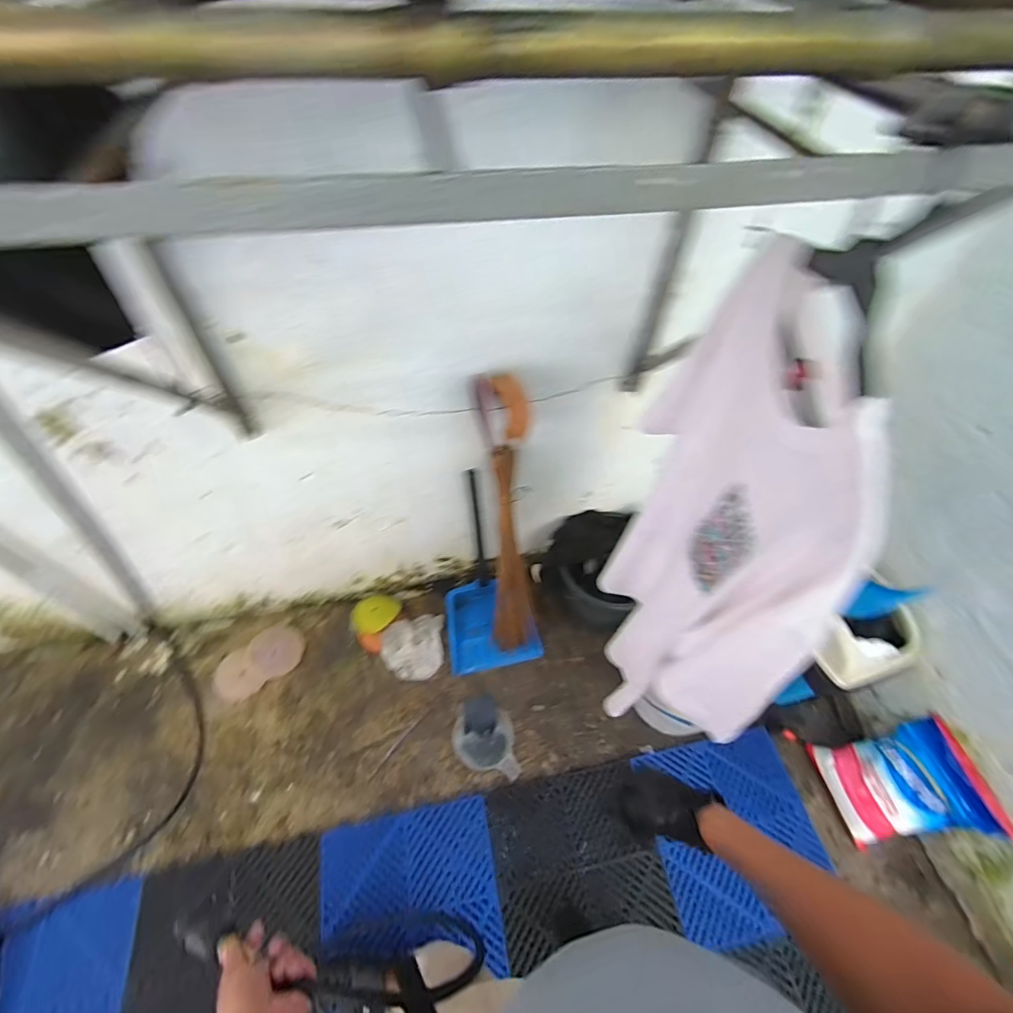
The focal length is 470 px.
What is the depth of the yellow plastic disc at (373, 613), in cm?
145.2
